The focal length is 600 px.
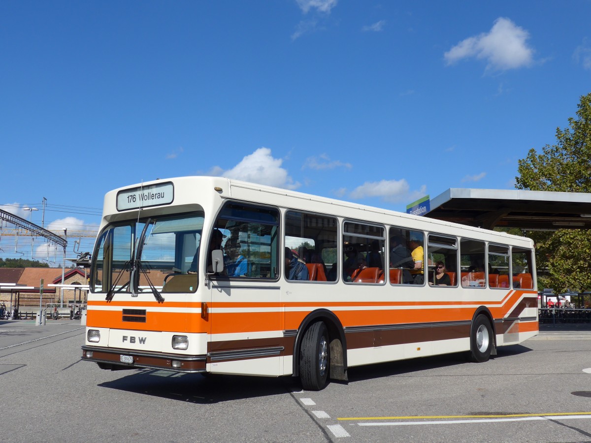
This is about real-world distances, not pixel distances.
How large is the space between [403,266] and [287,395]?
356 cm

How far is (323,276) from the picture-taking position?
8969 mm

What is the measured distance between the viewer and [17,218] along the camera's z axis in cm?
4162

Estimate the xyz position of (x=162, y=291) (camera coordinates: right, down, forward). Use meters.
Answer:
(-1.67, 0.88, 7.54)

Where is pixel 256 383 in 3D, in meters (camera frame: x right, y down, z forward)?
(-0.60, 2.49, 9.27)

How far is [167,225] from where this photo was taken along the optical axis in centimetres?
792

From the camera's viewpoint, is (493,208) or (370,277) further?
(493,208)

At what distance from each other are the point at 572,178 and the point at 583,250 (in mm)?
4989

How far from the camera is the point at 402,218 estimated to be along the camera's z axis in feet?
35.1

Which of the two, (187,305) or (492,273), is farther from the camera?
(492,273)

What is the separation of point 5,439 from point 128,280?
2.70 metres

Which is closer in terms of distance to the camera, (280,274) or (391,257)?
(280,274)

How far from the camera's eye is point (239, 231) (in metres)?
7.69

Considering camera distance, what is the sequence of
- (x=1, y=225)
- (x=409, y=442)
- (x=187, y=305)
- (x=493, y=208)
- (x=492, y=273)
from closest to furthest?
(x=409, y=442) → (x=187, y=305) → (x=492, y=273) → (x=493, y=208) → (x=1, y=225)

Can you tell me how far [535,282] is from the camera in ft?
49.8

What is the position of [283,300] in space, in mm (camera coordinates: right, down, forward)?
(-157, 1073, 8172)

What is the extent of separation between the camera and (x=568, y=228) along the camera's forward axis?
23.9 metres

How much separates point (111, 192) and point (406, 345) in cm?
557

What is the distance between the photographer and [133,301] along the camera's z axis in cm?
780

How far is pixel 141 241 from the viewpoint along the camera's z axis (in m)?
8.08

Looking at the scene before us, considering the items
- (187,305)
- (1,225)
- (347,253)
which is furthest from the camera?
(1,225)

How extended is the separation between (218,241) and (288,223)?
4.30ft

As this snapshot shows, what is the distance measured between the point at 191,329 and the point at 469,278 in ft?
24.0
